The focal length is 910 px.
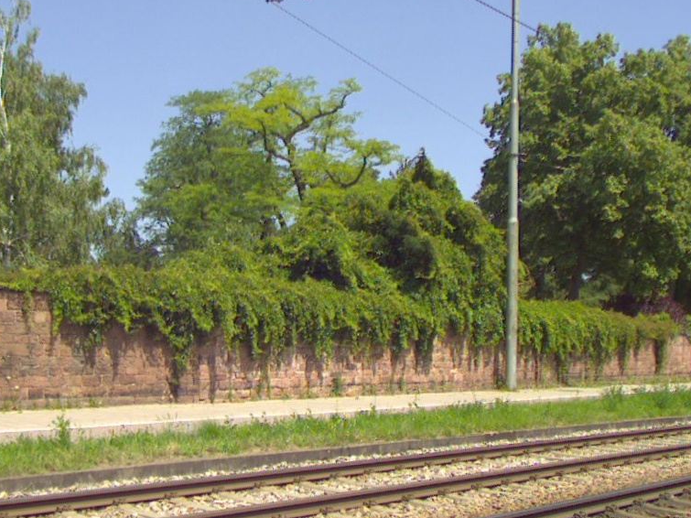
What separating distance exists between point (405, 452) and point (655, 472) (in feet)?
10.4

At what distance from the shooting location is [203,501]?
8708 mm

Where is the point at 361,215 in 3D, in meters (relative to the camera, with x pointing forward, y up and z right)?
(25.82, 1.13, 0.37)

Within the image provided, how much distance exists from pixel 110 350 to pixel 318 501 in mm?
9035

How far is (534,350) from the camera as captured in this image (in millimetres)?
29959

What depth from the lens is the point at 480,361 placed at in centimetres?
2719

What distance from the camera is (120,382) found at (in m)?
16.6

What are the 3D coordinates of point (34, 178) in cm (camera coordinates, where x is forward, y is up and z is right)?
(3115, 283, -1093)

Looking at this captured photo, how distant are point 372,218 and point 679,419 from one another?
29.9 ft

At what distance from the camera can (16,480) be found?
843 cm

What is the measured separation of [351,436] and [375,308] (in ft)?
32.5

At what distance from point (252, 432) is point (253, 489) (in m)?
2.26

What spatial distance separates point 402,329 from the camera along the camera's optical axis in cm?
2368

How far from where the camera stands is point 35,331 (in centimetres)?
1525

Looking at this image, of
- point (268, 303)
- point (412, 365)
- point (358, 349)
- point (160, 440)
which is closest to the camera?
point (160, 440)

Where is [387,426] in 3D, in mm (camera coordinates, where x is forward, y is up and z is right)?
(13578, -2381, 607)

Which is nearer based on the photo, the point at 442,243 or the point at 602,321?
the point at 442,243

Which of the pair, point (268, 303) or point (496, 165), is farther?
point (496, 165)

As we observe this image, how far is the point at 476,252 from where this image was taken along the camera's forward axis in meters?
26.7

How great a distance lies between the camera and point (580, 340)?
3210cm

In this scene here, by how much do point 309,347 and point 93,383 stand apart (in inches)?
243

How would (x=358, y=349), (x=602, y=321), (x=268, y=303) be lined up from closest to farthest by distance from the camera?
(x=268, y=303), (x=358, y=349), (x=602, y=321)
